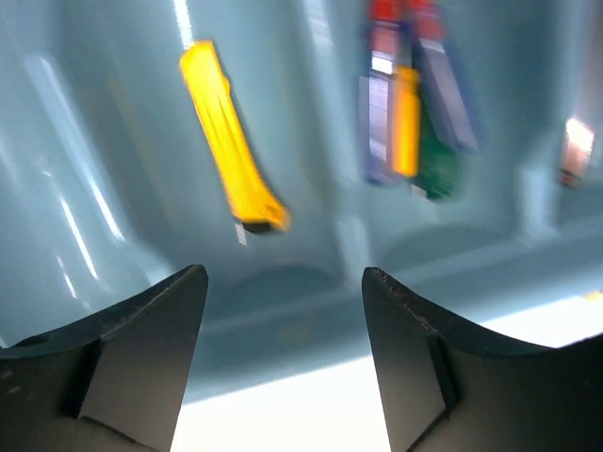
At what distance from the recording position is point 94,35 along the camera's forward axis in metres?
0.192

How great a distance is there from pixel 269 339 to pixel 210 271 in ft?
0.221

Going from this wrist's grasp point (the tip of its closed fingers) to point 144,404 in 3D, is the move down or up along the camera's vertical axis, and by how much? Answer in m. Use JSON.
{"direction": "down", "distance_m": 0.027}

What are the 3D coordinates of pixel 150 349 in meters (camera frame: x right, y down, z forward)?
(-0.038, 0.031, 0.095)

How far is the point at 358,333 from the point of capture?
0.209 metres

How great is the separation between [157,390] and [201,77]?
0.171 metres

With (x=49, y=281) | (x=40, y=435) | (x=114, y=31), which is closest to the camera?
(x=40, y=435)

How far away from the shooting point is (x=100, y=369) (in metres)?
0.072

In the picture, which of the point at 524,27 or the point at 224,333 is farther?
the point at 224,333

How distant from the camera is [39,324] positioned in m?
0.253

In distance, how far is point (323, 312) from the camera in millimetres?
228

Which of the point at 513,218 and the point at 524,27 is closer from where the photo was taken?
the point at 524,27

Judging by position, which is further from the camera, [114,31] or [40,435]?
[114,31]

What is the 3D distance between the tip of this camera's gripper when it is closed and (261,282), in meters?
0.113

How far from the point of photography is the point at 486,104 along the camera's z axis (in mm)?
222

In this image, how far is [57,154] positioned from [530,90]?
27.6 centimetres

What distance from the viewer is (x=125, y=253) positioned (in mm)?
195

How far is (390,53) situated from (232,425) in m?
0.336

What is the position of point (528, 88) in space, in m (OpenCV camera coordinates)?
(0.124, -0.077, 0.196)

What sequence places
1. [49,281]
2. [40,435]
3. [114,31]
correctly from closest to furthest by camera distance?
[40,435] → [114,31] → [49,281]

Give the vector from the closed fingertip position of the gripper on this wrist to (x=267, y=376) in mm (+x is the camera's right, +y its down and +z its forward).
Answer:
(-12, 65, 59)

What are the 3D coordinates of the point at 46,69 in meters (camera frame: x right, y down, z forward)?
(-0.108, -0.070, 0.156)

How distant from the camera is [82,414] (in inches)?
2.61

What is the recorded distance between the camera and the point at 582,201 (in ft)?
0.825

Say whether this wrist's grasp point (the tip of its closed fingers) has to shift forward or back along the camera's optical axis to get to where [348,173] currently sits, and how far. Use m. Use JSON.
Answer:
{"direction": "forward", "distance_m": 0.035}

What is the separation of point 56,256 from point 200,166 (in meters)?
0.121
